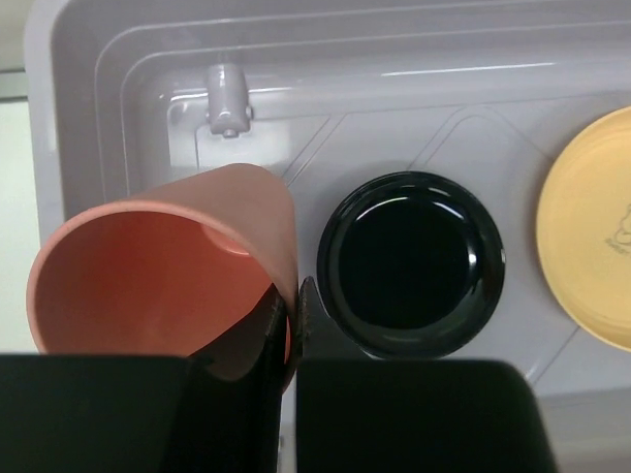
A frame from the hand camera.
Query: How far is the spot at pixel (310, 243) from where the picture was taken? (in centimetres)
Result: Looks like 33.2 cm.
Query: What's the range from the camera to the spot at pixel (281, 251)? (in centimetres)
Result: Roughly 13.8 cm.
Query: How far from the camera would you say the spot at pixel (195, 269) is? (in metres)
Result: Somewhere near 0.196 m.
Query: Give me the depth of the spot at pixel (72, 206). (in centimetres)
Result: 22.8 cm or so.
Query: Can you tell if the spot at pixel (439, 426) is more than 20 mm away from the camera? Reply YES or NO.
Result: YES.
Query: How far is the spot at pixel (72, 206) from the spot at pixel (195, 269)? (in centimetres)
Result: Around 9.3 cm.
